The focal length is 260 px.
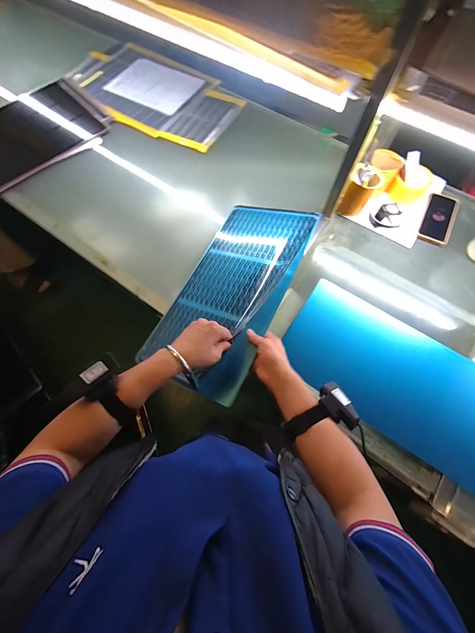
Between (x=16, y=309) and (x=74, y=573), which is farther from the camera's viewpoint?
(x=16, y=309)

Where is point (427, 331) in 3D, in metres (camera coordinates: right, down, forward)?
(0.460, 0.037, 0.622)

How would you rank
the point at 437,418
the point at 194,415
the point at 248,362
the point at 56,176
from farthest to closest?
the point at 194,415 → the point at 56,176 → the point at 437,418 → the point at 248,362

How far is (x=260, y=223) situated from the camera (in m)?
0.681

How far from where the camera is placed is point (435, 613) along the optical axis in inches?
7.59

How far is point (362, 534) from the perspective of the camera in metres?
0.257

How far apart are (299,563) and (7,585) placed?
0.602 ft

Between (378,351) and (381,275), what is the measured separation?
19.9 cm

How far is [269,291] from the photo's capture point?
21.75 inches

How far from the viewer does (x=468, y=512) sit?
0.493m

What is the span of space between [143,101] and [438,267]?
1.093 m

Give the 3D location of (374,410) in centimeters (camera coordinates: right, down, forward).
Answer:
(30.2, 20.7, 56.6)

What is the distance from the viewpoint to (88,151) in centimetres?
80.9

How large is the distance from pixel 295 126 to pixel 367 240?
1.183ft

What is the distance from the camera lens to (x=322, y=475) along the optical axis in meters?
0.343

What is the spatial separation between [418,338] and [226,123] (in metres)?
0.884

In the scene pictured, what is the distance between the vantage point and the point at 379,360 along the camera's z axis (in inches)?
23.94

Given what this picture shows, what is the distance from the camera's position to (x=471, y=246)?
67.6 centimetres

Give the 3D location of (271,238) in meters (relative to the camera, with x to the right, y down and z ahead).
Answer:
(0.086, -0.195, 0.641)

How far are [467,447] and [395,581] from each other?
0.432 metres

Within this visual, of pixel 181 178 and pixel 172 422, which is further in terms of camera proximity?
pixel 172 422

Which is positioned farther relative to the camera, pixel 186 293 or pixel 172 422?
pixel 172 422

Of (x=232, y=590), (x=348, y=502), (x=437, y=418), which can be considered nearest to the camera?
(x=232, y=590)
